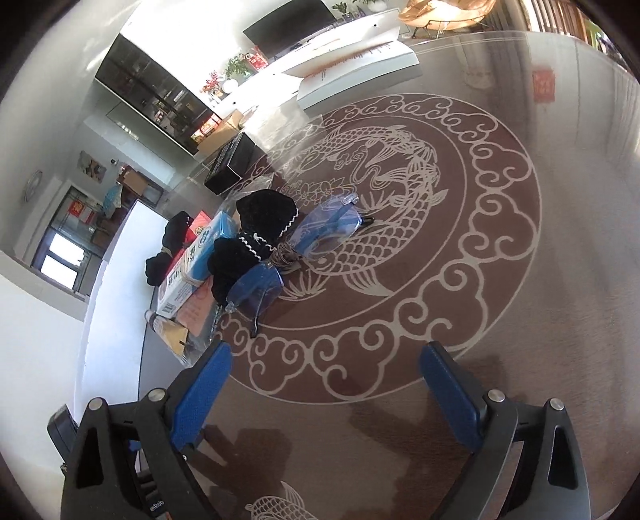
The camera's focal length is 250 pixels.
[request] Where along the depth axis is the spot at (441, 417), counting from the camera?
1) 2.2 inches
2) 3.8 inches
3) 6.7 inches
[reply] 2)
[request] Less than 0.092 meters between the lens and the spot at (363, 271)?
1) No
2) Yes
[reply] 1)
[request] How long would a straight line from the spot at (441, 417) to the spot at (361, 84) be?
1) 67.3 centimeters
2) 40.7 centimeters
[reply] 2)
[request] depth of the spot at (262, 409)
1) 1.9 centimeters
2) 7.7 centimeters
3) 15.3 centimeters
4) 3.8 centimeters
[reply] 3)
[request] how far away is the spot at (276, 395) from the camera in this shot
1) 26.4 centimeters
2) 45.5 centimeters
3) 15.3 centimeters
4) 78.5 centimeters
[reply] 3)
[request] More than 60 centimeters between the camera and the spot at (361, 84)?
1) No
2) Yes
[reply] 1)
